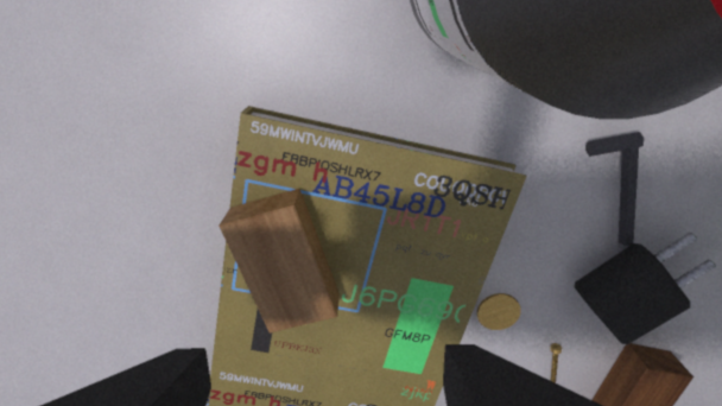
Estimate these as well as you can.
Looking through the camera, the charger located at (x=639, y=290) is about 20 cm away.
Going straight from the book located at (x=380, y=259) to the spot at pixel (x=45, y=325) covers 18 cm.
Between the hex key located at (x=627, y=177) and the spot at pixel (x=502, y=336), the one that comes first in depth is the hex key located at (x=627, y=177).
